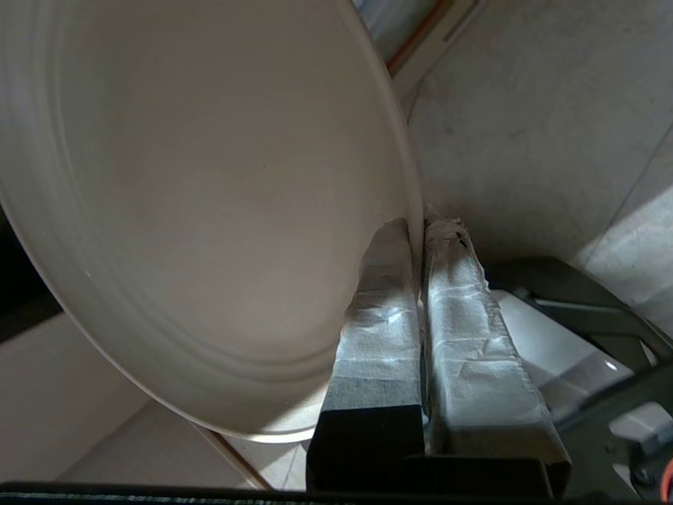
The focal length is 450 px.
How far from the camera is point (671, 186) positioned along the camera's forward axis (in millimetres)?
562

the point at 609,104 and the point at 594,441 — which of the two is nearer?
the point at 594,441

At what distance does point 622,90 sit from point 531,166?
14.9cm

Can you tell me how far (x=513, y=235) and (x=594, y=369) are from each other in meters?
0.270

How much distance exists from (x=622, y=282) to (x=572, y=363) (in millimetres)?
249

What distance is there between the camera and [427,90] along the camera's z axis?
2.175 ft

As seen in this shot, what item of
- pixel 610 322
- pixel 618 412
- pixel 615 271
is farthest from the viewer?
pixel 615 271

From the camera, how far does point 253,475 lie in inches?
47.49

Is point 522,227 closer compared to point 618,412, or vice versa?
point 618,412

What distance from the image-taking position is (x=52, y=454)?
63.7 centimetres

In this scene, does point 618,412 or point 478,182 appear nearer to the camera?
point 618,412

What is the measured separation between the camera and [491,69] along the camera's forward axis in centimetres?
61.3

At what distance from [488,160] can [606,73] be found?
18.9 centimetres

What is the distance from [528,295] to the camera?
48.8 centimetres

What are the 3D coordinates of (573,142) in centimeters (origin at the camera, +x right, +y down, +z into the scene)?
(33.0, -15.3, 59.8)

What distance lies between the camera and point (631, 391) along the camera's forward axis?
246 millimetres

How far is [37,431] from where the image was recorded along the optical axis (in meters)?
0.472

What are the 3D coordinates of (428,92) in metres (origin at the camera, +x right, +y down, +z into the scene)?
(0.139, -0.239, 0.664)

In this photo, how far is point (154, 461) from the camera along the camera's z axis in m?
1.098

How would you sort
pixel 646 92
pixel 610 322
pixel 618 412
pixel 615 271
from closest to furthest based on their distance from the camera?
1. pixel 618 412
2. pixel 610 322
3. pixel 646 92
4. pixel 615 271

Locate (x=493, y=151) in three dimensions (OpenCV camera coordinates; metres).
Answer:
(0.234, -0.151, 0.652)

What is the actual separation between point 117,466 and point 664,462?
44.13 inches

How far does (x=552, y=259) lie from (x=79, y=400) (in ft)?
2.003
